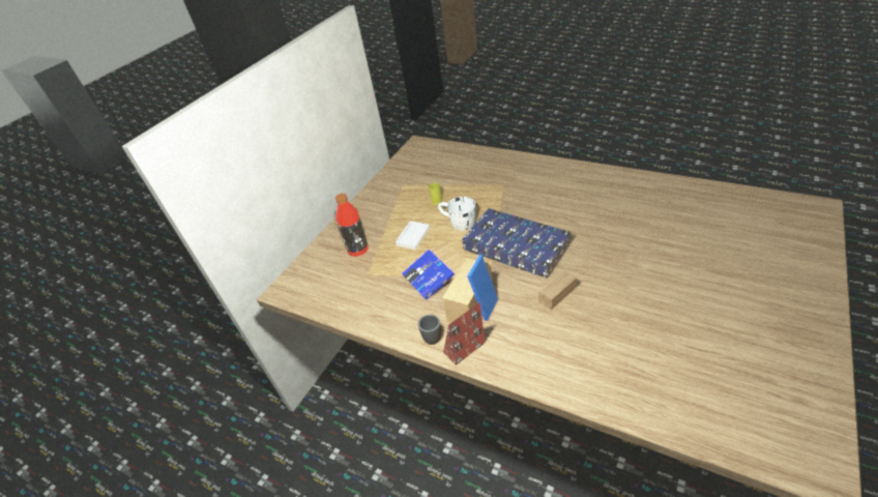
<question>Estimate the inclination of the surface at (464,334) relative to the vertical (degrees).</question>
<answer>0°.</answer>
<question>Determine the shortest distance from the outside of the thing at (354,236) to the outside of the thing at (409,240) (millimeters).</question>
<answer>79 millimeters.</answer>
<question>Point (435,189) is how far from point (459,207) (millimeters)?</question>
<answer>93 millimeters.</answer>
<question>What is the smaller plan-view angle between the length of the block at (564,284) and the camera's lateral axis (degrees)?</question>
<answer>42°.</answer>
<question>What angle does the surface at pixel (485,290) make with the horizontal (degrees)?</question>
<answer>78°.</answer>
